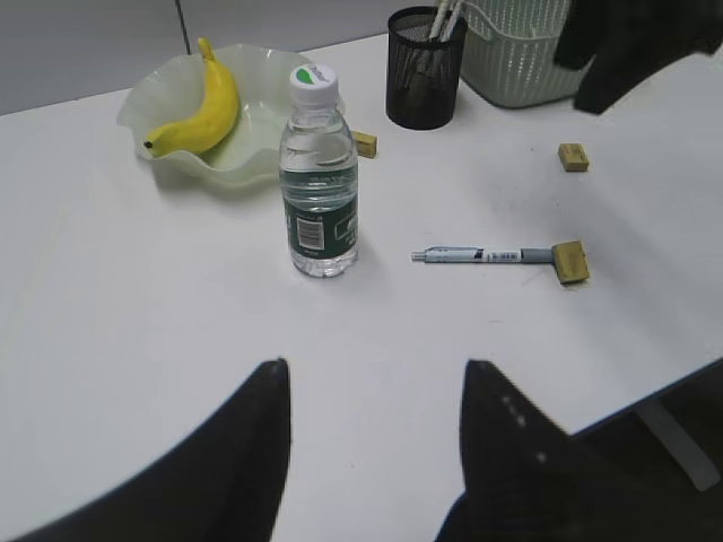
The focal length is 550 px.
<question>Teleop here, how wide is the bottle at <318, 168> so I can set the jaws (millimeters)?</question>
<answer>Just about 56 mm.</answer>
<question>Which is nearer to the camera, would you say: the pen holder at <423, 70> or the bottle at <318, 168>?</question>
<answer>I'd say the bottle.</answer>
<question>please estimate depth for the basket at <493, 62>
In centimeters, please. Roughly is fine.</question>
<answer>Estimated at 60 cm.</answer>
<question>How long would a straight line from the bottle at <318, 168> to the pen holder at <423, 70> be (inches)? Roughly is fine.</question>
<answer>I get 9 in.</answer>
